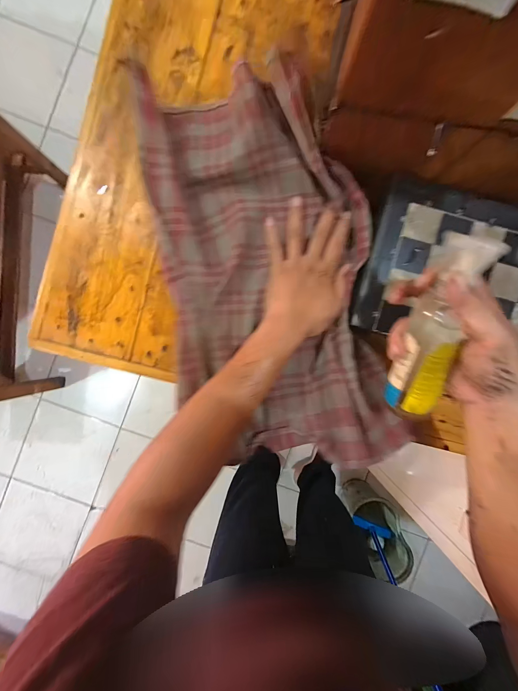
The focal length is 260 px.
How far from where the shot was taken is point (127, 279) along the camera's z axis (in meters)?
0.352

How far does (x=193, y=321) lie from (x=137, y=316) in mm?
91

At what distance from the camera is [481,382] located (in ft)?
0.721

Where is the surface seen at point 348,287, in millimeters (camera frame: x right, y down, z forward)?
(114, -74, 334)

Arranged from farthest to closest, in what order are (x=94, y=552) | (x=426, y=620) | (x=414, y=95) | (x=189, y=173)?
(x=426, y=620), (x=189, y=173), (x=414, y=95), (x=94, y=552)

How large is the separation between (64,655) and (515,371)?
14.05 inches

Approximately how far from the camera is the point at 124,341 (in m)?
0.353

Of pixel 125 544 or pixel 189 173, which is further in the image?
pixel 189 173

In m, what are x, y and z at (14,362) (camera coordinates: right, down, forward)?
(-1.035, 0.070, 1.107)

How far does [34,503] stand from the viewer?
1258 mm

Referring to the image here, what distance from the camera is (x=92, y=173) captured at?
35.2 cm

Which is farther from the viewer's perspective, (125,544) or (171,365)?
(171,365)

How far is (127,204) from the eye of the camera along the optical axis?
0.353 meters

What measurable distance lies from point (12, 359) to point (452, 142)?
4.910 feet

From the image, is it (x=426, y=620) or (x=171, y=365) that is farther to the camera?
(x=426, y=620)

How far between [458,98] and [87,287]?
43.4cm

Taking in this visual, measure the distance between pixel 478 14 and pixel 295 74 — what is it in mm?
174

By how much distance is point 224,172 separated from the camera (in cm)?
32.1

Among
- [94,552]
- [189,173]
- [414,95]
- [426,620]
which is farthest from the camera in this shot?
[426,620]

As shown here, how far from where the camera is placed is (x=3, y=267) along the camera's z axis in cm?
102.6

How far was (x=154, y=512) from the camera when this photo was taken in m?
0.237

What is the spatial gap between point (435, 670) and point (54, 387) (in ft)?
4.878

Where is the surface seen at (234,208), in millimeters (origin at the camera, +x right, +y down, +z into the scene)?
(-32, -182, 347)
